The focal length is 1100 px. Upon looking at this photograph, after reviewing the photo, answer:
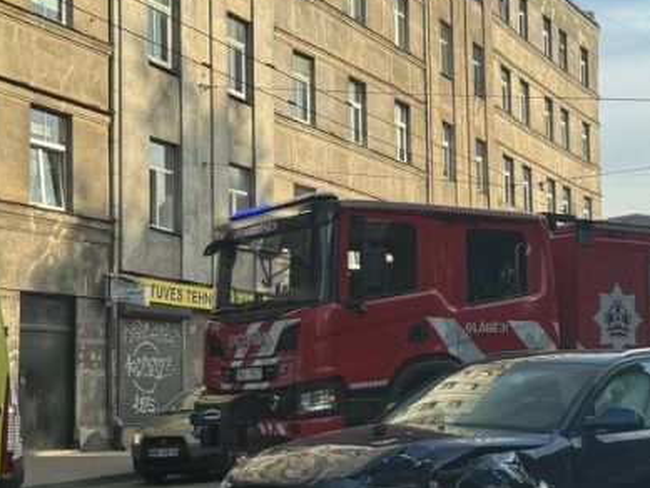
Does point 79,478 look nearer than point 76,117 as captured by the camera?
Yes

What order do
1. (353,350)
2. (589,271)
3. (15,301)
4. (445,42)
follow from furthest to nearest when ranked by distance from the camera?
(445,42), (15,301), (589,271), (353,350)

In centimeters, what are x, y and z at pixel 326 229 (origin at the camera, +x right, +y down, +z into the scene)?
(2, -13, 1054)

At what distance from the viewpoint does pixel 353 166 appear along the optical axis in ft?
100

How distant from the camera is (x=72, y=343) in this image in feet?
67.6

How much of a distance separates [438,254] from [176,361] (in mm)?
12903

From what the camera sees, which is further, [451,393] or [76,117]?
[76,117]

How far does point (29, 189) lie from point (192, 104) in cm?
528

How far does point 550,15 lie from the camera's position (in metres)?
46.9

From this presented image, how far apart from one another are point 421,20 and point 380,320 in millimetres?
25920

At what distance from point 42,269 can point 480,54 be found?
23.2 metres

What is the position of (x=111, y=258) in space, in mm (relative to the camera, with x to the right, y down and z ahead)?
(-4185, 283, 21548)

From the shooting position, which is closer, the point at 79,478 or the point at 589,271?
the point at 589,271

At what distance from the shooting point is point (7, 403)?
742cm

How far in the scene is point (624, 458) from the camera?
6.51 meters

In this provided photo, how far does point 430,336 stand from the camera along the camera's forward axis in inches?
430

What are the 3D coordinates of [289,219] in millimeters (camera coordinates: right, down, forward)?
(-348, -238, 10941)

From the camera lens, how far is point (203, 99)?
2457cm

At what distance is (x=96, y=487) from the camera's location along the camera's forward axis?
50.5 feet

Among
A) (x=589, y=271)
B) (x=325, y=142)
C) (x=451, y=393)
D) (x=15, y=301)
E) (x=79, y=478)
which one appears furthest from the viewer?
(x=325, y=142)

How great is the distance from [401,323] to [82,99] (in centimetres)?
1232

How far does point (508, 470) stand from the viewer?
5911mm

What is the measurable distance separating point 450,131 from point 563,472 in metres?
31.3
